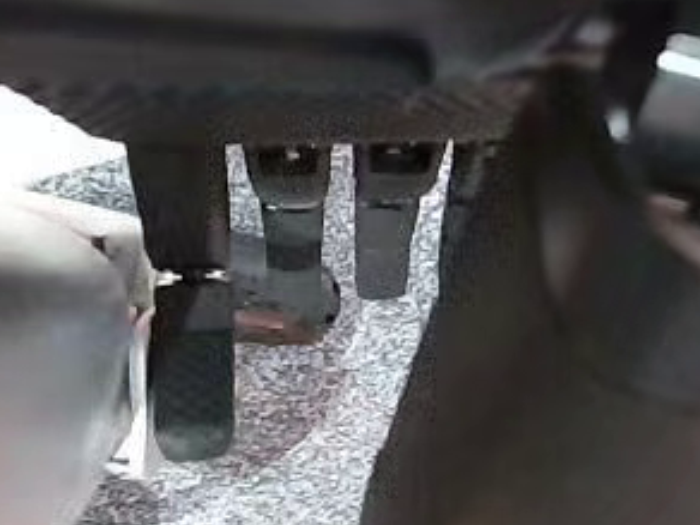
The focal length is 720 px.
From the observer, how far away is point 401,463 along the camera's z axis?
0.08 meters

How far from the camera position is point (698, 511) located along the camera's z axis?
0.201 feet

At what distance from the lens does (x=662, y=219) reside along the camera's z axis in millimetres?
53

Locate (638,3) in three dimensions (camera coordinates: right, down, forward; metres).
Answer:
(0.020, -0.018, 0.053)

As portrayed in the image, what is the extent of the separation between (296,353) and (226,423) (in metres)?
0.38

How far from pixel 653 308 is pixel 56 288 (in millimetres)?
81

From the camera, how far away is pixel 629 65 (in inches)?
2.14

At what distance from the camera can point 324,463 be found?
535 mm

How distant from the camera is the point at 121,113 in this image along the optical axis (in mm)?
73

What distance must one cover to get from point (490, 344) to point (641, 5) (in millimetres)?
28

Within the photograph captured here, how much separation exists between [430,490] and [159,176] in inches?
2.85

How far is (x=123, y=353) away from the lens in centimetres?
13.1

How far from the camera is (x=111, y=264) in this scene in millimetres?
133

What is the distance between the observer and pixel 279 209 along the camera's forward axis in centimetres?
14.4

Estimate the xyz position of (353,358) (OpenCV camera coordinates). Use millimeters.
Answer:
(3, 72, 532)

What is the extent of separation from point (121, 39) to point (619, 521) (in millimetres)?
57

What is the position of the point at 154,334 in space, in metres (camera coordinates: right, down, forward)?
(-0.037, 0.014, 0.135)

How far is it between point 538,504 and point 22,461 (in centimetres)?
7.1
